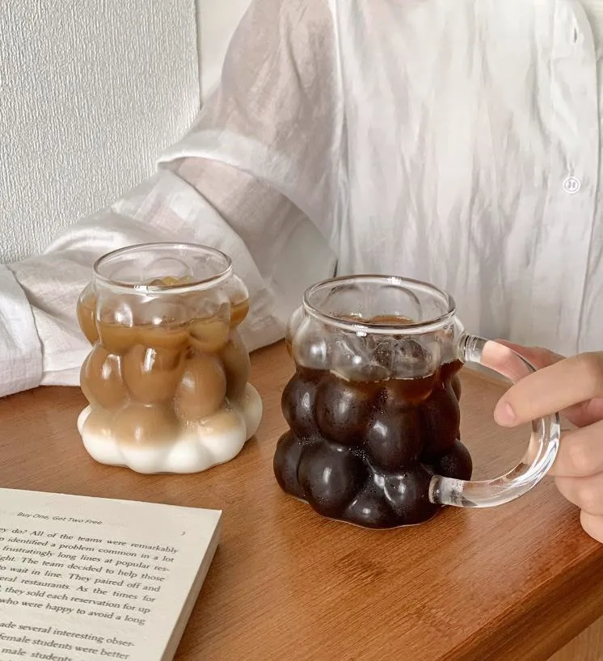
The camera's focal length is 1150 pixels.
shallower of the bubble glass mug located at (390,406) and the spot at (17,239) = the bubble glass mug located at (390,406)
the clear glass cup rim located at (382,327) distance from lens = 544 mm
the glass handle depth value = 546 mm
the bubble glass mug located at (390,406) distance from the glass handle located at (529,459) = 70 mm
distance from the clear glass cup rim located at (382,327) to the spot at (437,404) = 52 mm
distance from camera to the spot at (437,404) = 565 mm
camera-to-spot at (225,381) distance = 621 mm
